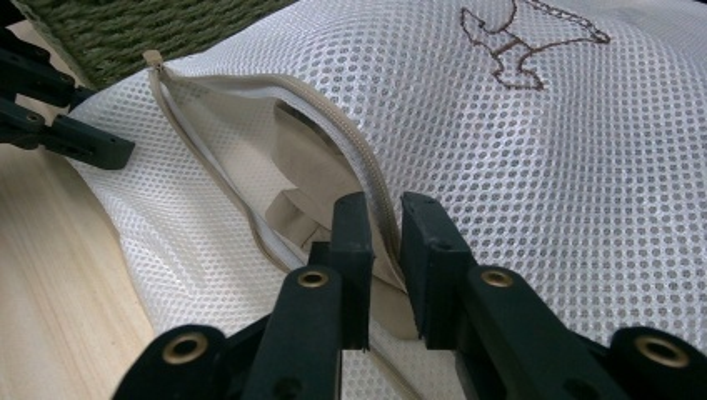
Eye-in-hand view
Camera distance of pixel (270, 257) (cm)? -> About 19.5 centimeters
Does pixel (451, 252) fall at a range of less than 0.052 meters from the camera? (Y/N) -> N
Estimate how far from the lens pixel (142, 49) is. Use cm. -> About 24.8 centimeters
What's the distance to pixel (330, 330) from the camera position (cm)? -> About 5.8 centimeters
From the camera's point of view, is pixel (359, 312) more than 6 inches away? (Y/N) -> N
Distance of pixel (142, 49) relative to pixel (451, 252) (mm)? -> About 266 millimeters
